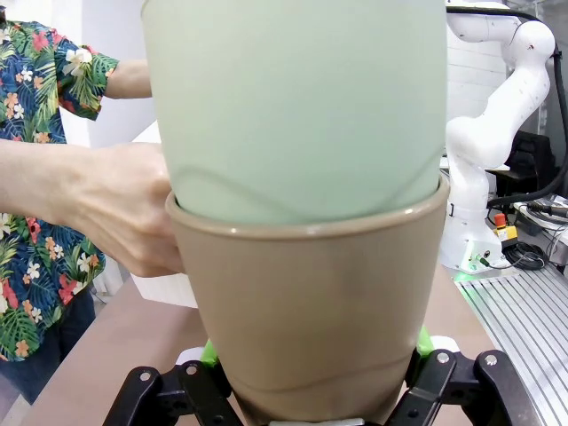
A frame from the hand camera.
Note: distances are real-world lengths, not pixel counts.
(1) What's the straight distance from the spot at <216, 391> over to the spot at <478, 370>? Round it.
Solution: Roughly 8 cm in a straight line.
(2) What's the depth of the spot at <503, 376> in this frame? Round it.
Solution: 7 cm from the camera.
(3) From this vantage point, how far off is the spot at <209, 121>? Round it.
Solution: About 6 cm.
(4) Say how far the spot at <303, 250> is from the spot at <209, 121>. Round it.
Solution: roughly 3 cm
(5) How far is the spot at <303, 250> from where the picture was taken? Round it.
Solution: Estimated at 6 cm.
